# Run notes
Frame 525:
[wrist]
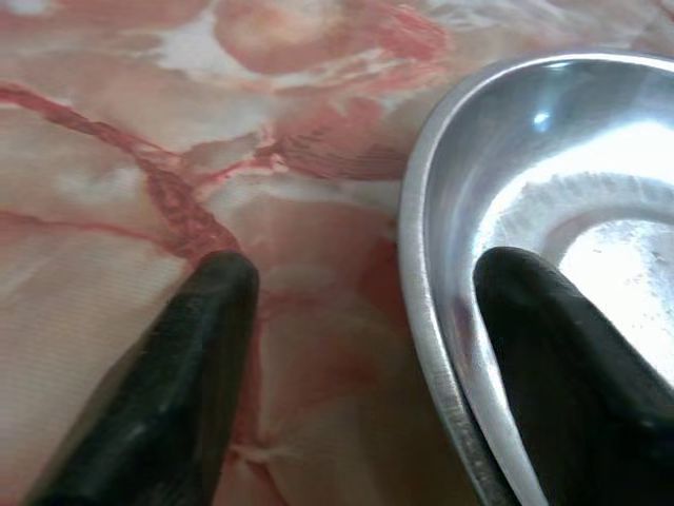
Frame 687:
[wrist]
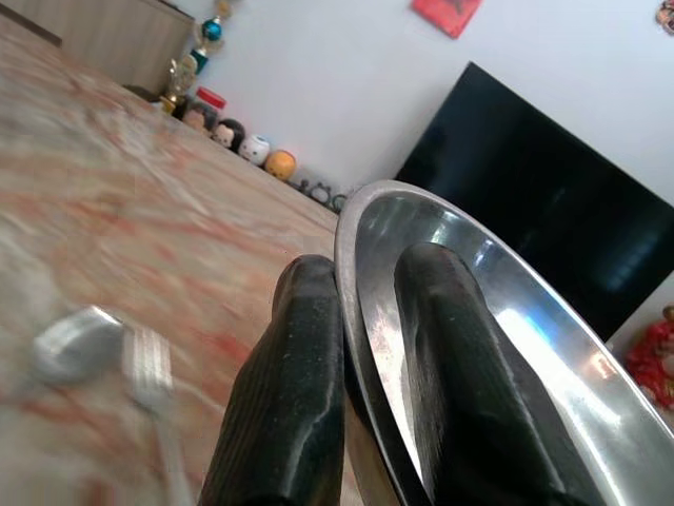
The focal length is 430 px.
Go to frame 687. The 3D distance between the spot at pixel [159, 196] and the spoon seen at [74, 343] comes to 31.4 centimeters.
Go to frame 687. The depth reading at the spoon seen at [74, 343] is 25.7 centimeters.
